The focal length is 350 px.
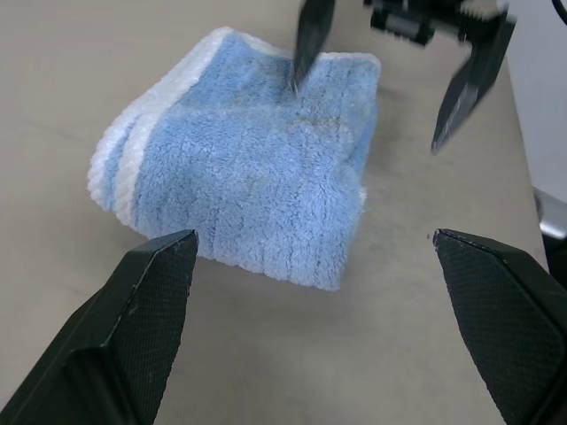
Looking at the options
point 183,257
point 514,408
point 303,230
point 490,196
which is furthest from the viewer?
point 490,196

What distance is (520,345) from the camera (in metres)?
0.066

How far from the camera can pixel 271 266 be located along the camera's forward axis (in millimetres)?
143

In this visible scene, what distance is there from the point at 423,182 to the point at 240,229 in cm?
12.7

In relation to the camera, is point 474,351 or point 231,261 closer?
point 474,351

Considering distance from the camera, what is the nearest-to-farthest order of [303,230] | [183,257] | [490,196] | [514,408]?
[514,408] < [183,257] < [303,230] < [490,196]

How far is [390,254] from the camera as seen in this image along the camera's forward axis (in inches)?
7.13

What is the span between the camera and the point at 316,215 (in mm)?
140

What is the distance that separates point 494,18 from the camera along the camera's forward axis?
0.169m

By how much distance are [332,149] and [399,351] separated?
0.094m

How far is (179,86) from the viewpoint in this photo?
173 millimetres

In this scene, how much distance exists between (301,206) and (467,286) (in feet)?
0.229

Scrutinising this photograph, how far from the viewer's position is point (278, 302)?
0.516ft

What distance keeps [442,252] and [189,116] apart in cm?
11.7

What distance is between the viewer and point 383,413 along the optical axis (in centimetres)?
13.9

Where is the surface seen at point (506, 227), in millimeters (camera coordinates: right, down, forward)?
(130, 8, 202)

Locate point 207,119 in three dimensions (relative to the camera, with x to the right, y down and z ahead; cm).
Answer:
(-3.4, -4.2, 15.7)

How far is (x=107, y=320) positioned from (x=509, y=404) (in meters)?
0.078

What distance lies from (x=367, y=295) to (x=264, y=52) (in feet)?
0.491

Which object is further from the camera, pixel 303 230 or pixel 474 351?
pixel 303 230

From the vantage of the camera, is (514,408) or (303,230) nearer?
(514,408)

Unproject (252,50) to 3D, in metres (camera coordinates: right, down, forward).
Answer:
(-0.018, -0.097, 0.206)

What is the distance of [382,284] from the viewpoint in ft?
0.558
